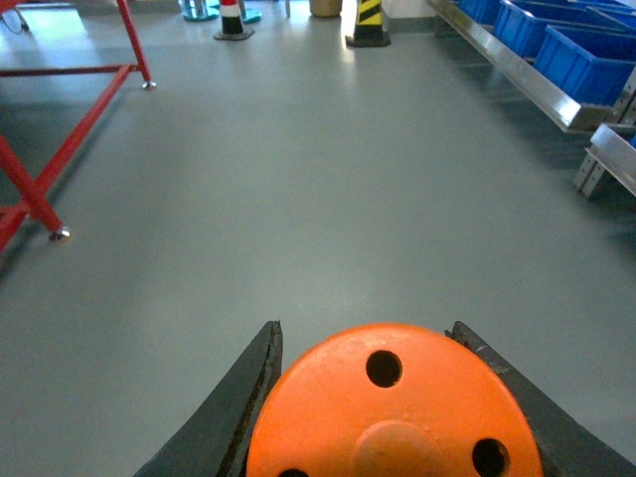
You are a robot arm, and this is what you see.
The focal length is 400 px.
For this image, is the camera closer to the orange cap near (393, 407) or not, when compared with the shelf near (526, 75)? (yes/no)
yes
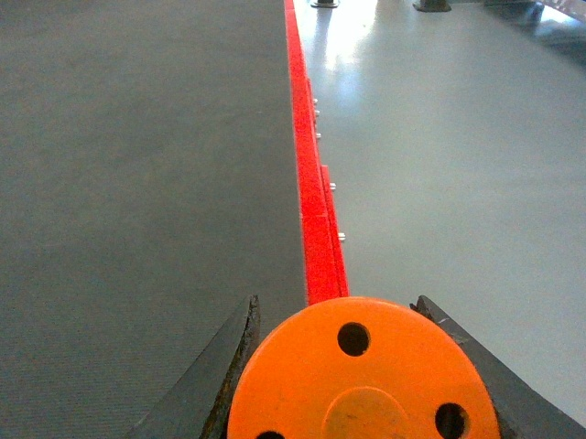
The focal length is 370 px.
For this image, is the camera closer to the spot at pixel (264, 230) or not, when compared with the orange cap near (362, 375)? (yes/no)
no
